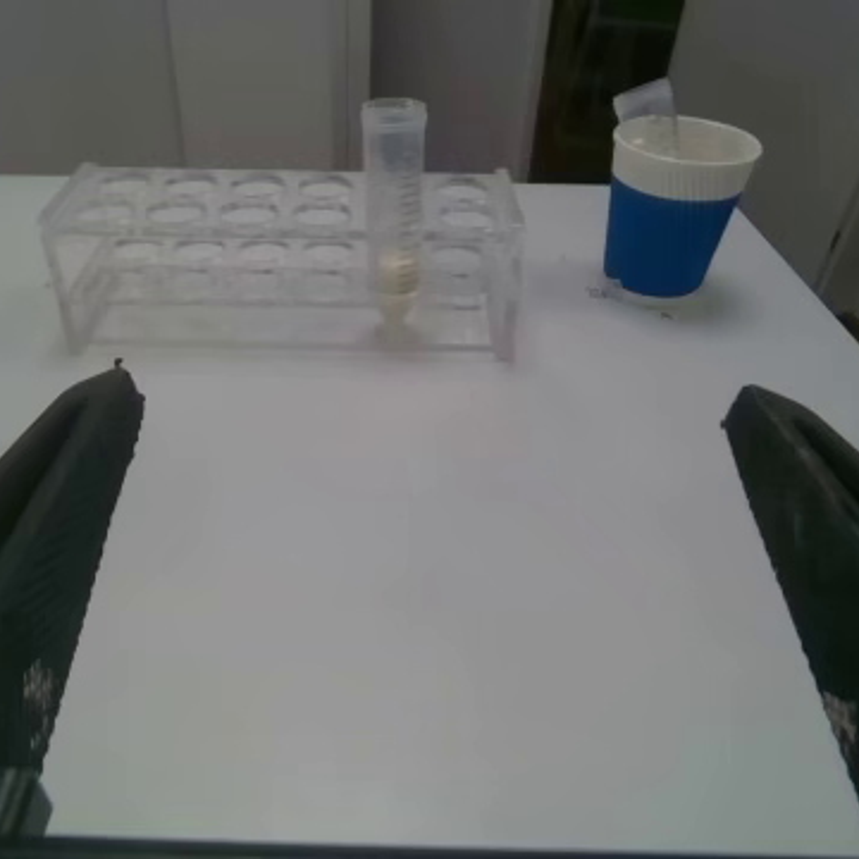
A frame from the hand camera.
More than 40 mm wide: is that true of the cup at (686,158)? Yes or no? yes
